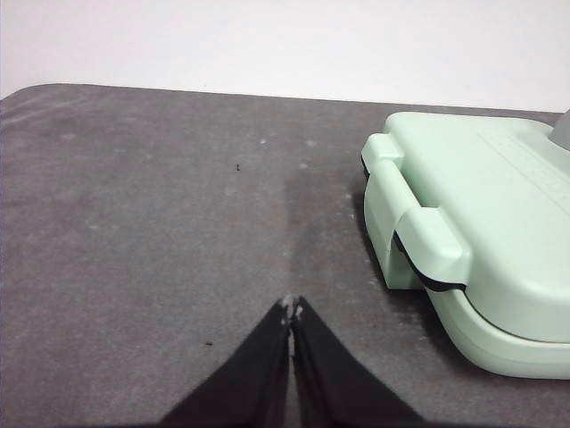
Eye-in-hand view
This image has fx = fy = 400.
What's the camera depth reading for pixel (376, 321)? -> 28cm
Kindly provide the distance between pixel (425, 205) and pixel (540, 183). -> 8cm
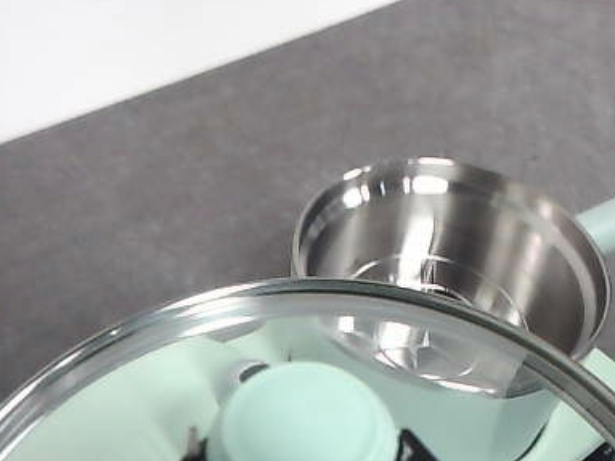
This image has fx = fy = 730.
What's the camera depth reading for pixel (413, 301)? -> 19cm
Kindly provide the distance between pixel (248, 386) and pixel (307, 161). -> 54cm
